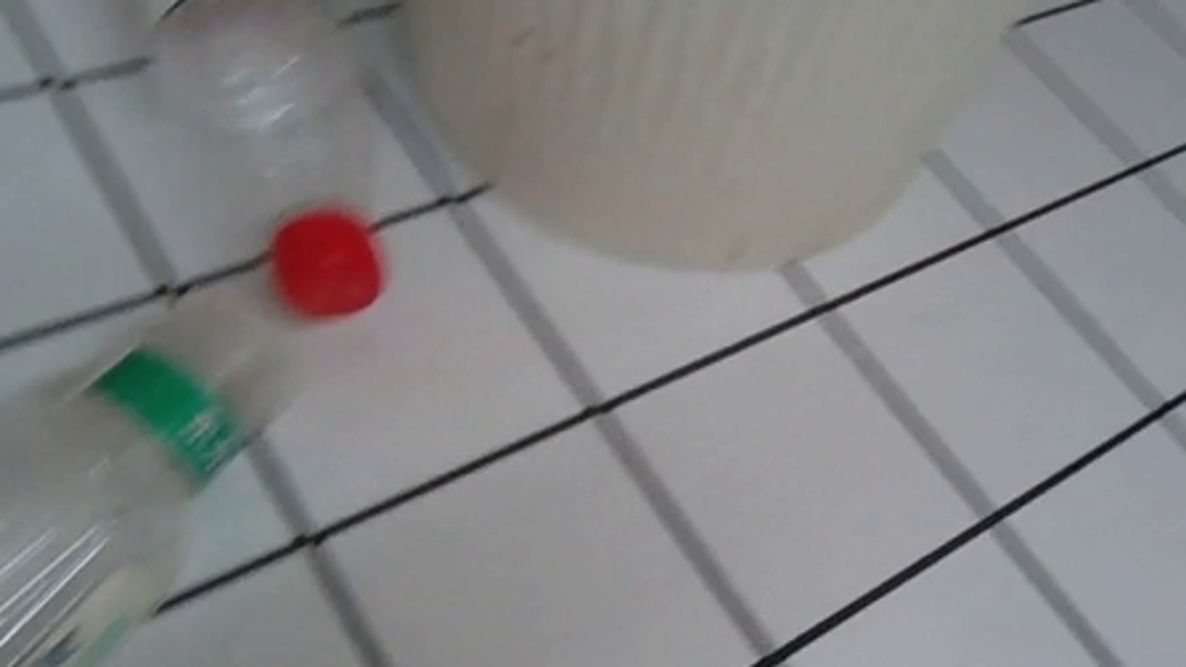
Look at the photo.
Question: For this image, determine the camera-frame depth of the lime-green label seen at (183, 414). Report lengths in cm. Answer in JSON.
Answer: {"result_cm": 26.5}

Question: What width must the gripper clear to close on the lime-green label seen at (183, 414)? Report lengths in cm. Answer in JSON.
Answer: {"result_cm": 1.6}

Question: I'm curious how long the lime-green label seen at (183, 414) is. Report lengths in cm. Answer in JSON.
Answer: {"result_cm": 3.5}

